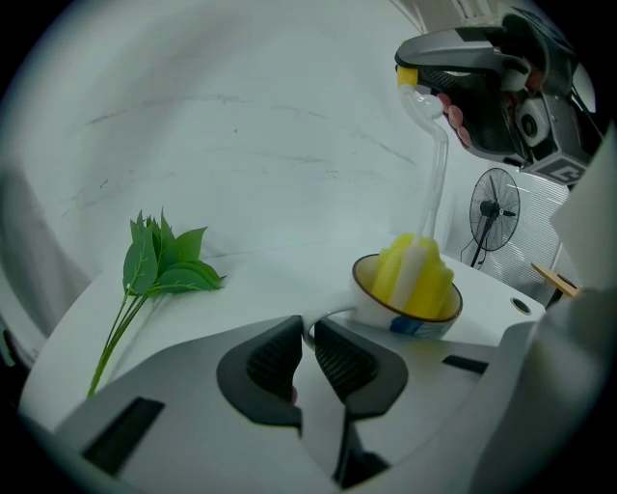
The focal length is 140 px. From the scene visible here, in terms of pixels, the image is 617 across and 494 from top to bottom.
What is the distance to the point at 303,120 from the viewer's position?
0.263 meters

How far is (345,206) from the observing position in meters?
0.402

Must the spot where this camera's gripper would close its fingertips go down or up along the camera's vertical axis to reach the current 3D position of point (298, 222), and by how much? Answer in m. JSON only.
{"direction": "up", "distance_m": 0.110}

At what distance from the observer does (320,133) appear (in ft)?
0.960

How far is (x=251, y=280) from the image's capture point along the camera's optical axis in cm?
24.0

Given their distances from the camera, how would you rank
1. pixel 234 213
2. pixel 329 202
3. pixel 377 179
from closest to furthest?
pixel 234 213 < pixel 329 202 < pixel 377 179

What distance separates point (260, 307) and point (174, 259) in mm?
143

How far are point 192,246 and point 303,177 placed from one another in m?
0.261

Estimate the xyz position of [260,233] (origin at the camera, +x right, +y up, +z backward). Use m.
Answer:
(-0.109, 0.028, -0.315)

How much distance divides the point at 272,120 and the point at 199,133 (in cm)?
14.4

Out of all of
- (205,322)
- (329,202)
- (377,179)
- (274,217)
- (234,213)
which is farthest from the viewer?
(377,179)

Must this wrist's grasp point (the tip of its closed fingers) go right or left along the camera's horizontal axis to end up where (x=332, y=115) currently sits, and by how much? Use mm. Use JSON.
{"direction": "right", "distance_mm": 47}

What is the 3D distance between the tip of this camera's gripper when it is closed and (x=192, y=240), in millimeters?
200

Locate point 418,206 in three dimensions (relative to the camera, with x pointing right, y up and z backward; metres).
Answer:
(0.572, 0.203, -0.647)

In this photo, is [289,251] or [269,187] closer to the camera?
[269,187]

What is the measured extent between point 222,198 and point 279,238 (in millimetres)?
152

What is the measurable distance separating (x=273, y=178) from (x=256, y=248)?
0.158 meters

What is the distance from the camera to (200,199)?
23.2 centimetres

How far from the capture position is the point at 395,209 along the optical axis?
0.535 m

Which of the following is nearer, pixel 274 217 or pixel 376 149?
pixel 274 217

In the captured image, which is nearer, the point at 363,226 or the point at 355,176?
the point at 355,176

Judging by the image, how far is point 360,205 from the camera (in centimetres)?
42.6

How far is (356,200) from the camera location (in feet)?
1.354

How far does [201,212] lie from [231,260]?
0.371 ft

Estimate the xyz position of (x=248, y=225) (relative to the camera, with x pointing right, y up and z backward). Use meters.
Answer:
(-0.131, 0.044, -0.296)

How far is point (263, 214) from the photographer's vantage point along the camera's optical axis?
0.997ft

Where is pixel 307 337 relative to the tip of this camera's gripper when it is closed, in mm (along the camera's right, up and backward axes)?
(-10, -15, 11)
